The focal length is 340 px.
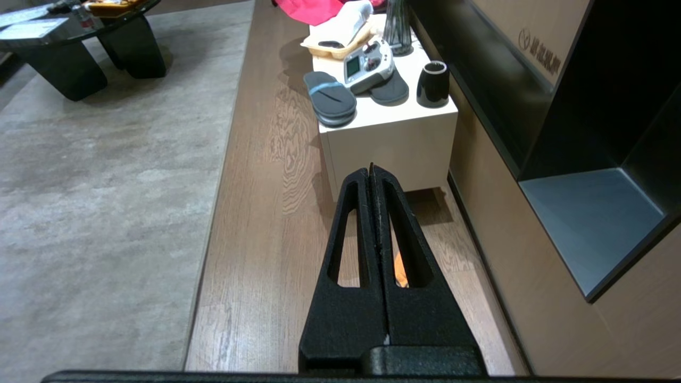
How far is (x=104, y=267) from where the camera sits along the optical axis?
1189 mm

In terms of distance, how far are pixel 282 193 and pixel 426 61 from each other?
27.76 inches

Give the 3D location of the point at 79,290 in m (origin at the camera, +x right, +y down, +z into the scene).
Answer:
(-0.865, 0.350, 1.138)

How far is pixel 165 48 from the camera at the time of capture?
7.761ft

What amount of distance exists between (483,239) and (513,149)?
1.082ft

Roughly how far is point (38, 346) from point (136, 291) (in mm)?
301

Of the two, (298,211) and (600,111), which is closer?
(600,111)

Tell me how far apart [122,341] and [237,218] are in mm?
512

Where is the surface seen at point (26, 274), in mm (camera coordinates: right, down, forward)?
(-1103, 314, 1207)

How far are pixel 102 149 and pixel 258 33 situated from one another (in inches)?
50.03

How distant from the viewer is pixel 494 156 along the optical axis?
2.882ft

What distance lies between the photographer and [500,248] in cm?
91.4

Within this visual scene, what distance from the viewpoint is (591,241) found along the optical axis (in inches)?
25.06

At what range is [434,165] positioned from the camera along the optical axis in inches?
42.04

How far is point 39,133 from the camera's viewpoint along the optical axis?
5.965ft

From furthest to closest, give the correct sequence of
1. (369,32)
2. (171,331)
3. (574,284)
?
(369,32)
(171,331)
(574,284)

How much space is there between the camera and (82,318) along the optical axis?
1.069m

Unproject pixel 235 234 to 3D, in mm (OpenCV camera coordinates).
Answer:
(-362, 168, 1231)

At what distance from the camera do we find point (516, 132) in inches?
30.62

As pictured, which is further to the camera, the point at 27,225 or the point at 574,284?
the point at 27,225

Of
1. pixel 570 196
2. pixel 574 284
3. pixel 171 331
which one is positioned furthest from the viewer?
pixel 171 331

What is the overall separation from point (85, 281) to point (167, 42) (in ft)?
6.154

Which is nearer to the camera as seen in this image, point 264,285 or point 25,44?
point 264,285
